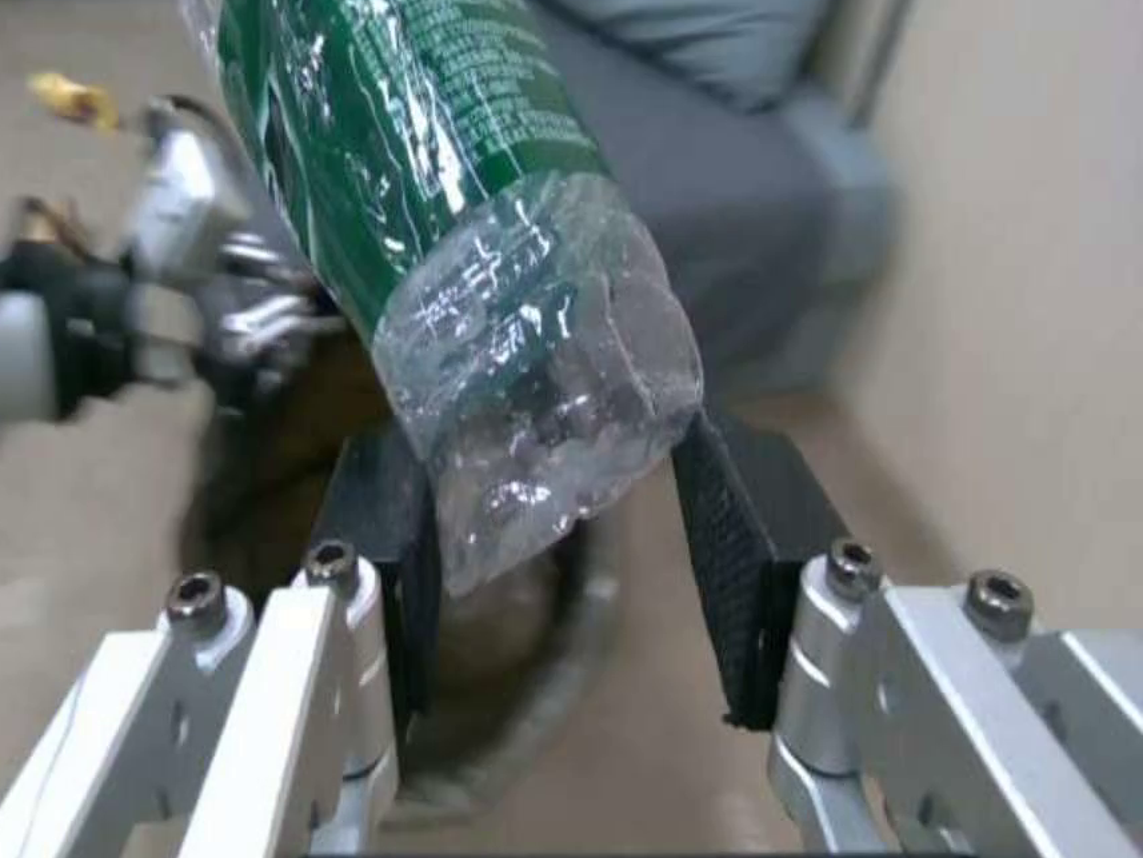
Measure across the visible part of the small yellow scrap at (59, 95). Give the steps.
Actual size ≈ 21.2 cm
Edges: (27, 85), (119, 115)
Apparent size = √((119 - 27)² + (115 - 85)²) = 97 px
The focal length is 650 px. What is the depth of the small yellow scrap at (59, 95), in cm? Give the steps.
Distance = focal length × actual size / apparent size = 650 × 21.2 / 97 = 142.1 cm
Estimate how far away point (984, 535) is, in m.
0.768
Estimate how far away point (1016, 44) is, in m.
0.659
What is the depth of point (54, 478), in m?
0.809
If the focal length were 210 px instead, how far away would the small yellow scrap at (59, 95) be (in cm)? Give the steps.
Distance = focal length × actual size / apparent size = 210 × 21.2 / 97 = 45.9 cm
